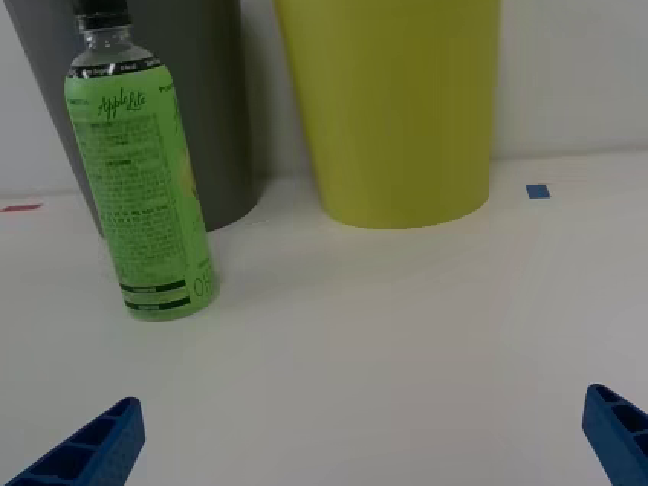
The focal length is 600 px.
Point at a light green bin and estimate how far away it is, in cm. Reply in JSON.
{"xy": [395, 74], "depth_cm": 45.0}
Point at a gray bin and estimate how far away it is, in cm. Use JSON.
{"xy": [200, 98], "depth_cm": 49.9}
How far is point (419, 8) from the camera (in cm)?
42.8
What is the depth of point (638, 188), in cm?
54.1
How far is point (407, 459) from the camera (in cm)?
26.5
